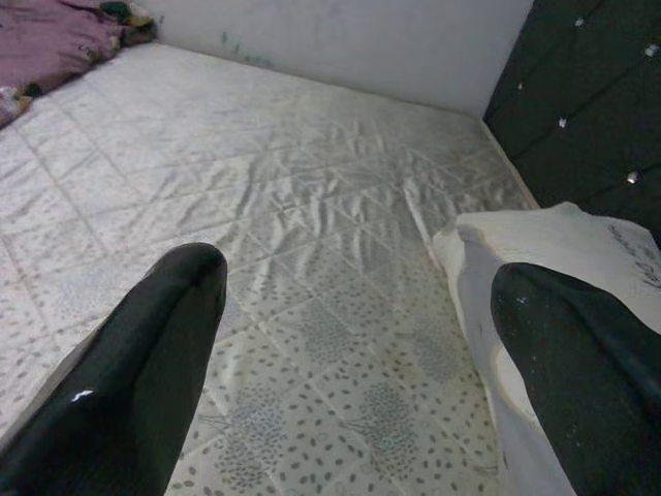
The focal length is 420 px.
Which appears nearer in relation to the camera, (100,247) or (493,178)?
(100,247)

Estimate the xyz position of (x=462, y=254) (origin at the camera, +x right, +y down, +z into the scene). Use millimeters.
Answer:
(186, 9, 613)

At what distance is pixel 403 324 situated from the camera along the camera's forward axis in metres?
0.585

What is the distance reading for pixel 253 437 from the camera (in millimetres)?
415

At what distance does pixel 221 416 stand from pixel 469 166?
2.767 feet

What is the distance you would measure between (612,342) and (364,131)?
40.86 inches

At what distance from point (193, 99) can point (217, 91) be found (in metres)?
0.089

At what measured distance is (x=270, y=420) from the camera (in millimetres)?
433

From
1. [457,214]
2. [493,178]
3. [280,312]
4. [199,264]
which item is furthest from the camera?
[493,178]

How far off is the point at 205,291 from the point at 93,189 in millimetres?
679

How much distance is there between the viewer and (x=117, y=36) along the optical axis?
1097 mm

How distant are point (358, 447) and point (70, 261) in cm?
42.5

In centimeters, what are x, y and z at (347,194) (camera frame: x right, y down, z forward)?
(2.4, -10.4, 81.2)

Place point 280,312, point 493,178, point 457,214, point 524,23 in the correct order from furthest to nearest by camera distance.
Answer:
point 524,23 > point 493,178 > point 457,214 > point 280,312

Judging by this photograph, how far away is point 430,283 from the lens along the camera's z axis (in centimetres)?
66.8

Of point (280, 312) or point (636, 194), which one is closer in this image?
point (280, 312)

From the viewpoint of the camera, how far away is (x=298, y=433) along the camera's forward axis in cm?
43.0

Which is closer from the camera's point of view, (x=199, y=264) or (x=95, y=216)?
(x=199, y=264)

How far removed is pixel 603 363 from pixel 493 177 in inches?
40.50

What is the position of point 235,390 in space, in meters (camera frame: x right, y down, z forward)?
(-0.107, 0.153, 0.450)

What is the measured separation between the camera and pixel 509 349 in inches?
3.78

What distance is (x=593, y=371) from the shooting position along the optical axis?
0.067 metres

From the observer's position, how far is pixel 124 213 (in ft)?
2.066
